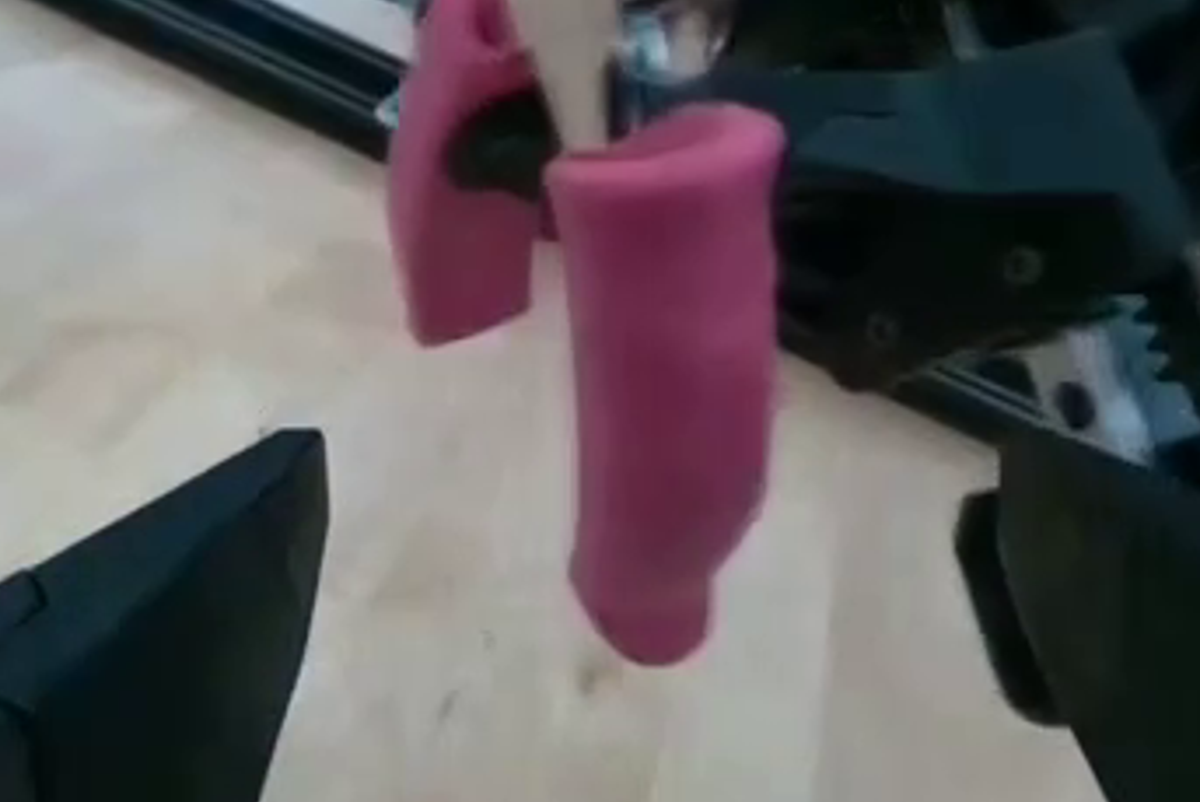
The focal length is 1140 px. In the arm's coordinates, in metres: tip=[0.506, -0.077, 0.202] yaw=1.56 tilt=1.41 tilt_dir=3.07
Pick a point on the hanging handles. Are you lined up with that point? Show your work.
Hanging handles: pixel (666, 397)
Where the gripper would land if it went straight down: (653, 465)
Gap right in the picture: about -0.002 m
Gap up in the picture: about 0.000 m
Picture right, in the arm's axes = (cos(yaw), sin(yaw)) = (cos(1.56), sin(1.56)) = (0.011, 1.000)
Picture up, in the arm's axes = (-sin(yaw), cos(yaw)) = (-1.000, 0.011)
Move = gap right * picture right + gap up * picture up = -0.002 * (0.011, 1.000) + 0.000 * (-1.000, 0.011) = (0.000, -0.002) m
Goal = tip + move = (0.506, -0.077) + (0.000, -0.002) = (0.506, -0.079) m
Length of the move = sqrt(0.000^2 + (-0.002)^2) = 0.002 m
Lined up (within 0.02 m)? 0.002 < 0.02, so yes
